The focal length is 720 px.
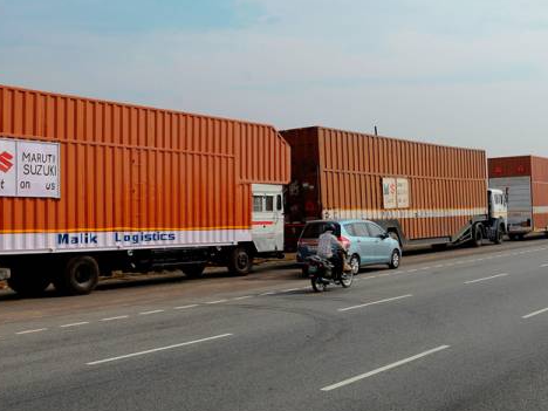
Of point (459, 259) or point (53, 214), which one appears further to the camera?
point (459, 259)

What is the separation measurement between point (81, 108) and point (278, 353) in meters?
11.2

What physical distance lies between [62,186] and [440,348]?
11.5 m

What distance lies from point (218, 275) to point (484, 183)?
18.4 m

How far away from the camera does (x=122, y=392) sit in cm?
753

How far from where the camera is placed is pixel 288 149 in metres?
25.1

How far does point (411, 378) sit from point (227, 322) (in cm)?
522

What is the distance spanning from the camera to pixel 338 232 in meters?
21.7

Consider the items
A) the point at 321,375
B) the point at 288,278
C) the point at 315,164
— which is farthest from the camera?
the point at 315,164

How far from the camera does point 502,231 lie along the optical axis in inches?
1522

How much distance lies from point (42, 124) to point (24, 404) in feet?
37.8

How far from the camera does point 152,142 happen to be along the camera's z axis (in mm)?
20132

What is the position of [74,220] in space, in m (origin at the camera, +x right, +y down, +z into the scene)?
(-4.81, 0.36, 18.17)

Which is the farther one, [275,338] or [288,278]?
[288,278]

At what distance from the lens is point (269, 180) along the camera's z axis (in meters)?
24.0

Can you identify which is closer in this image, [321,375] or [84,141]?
[321,375]

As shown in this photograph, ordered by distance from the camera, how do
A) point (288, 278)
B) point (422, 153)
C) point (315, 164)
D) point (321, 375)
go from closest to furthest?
point (321, 375) < point (288, 278) < point (315, 164) < point (422, 153)

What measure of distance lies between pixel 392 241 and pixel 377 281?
5.03 m

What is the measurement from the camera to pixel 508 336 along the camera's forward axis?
9954 mm

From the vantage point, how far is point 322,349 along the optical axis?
9.51 meters

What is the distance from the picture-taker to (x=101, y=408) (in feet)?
22.8

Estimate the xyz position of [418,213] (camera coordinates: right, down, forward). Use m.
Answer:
(6.26, 0.36, 30.94)

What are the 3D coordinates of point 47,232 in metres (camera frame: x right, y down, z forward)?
(-5.28, 0.62, 17.63)
